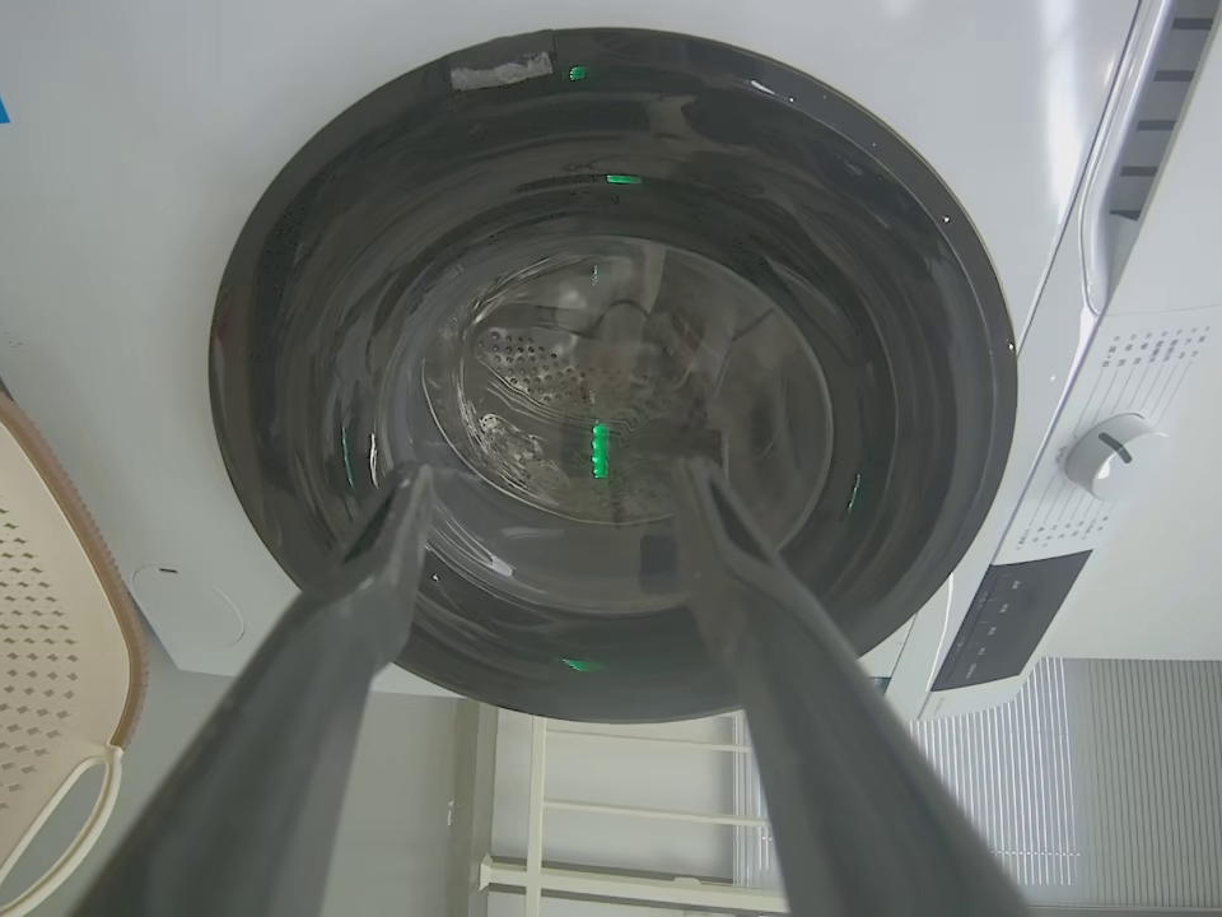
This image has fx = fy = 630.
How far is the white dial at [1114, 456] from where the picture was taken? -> The white dial at [1114, 456] sits about 0.412m away.
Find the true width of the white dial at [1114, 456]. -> It's about 0.059m across.
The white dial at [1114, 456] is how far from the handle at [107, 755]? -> That's roughly 0.729m.
